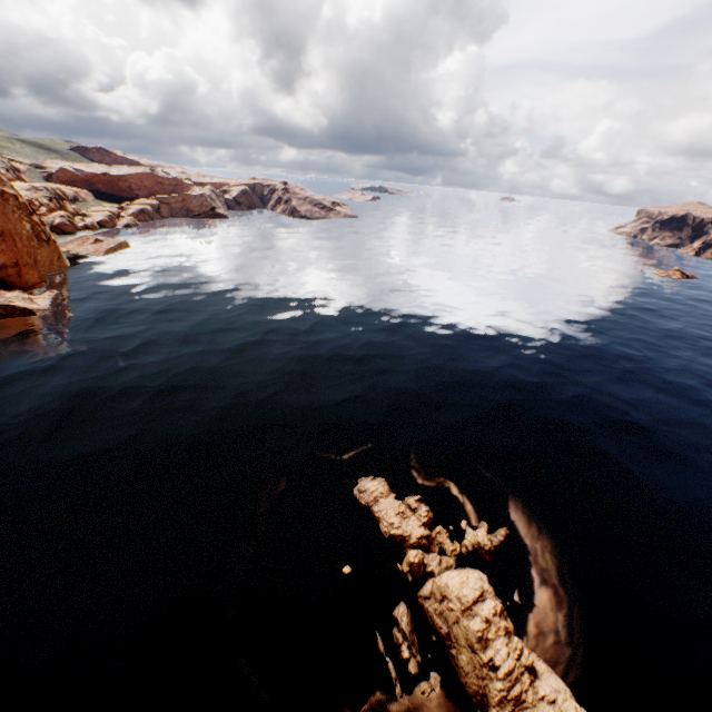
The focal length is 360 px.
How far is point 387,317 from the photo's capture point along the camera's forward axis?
51938mm

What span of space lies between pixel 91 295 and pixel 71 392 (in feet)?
86.9

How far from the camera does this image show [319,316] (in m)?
50.4

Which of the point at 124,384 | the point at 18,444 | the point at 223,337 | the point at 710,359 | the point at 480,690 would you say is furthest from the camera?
the point at 710,359

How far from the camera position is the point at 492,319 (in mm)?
54344

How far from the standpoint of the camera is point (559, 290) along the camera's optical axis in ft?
234

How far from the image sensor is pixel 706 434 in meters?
32.7

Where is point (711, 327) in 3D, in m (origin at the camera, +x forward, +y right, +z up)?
(58.69, 58.60, 4.68)

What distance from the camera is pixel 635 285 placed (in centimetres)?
7981

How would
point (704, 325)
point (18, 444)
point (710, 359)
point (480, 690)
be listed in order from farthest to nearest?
point (704, 325)
point (710, 359)
point (18, 444)
point (480, 690)

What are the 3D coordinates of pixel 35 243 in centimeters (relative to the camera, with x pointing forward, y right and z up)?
(5169, -4660, 1639)

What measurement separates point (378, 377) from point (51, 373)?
31.2 meters

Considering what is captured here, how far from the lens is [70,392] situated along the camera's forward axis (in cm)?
3112

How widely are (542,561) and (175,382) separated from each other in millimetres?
32172

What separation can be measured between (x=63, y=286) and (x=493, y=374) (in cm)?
6180

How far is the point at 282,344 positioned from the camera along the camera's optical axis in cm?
4206

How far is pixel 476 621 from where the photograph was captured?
15406 mm

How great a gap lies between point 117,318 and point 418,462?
135ft

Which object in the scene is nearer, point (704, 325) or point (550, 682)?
point (550, 682)

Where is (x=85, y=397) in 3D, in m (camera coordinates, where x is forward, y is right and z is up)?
(30.64, -23.32, -3.59)

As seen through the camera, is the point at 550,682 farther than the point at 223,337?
No

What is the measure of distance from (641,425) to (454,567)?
25338 millimetres
